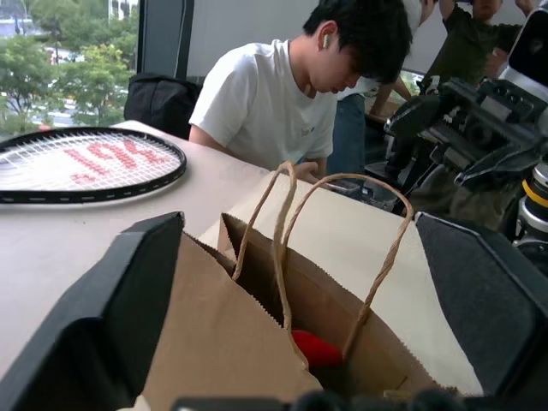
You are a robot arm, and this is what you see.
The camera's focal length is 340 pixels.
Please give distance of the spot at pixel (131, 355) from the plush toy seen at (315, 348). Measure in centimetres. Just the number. 18.8
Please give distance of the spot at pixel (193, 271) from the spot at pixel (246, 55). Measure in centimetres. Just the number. 70.4
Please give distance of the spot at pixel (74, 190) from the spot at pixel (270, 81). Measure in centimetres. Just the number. 52.9
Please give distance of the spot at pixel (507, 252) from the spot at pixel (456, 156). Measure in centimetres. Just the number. 18.0
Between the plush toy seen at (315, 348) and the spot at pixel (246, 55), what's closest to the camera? plush toy seen at (315, 348)
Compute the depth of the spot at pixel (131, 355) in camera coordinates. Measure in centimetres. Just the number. 6.9
